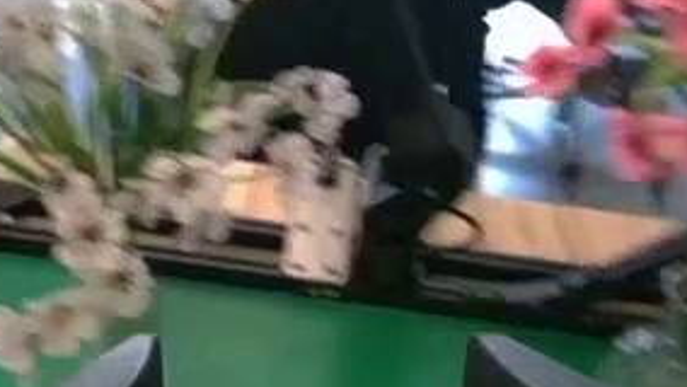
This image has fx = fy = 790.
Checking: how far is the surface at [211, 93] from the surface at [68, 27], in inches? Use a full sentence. Going straight from the surface at [211, 93] to the surface at [68, 27] covers 3 in.
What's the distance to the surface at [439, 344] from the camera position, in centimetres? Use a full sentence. The camera is separated from the surface at [439, 344] by 64 cm.
